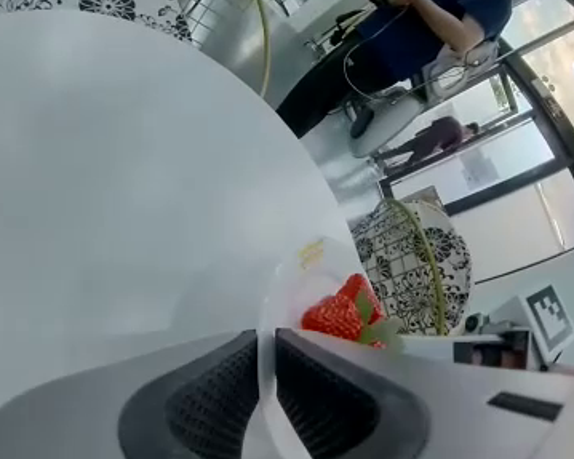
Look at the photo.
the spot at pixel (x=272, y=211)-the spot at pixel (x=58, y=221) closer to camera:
The spot at pixel (x=58, y=221).
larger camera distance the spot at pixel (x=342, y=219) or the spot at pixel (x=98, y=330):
The spot at pixel (x=342, y=219).
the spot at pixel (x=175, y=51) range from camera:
18.6 cm.
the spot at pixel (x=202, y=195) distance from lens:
16.8 cm.
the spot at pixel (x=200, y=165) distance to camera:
17.5 cm.
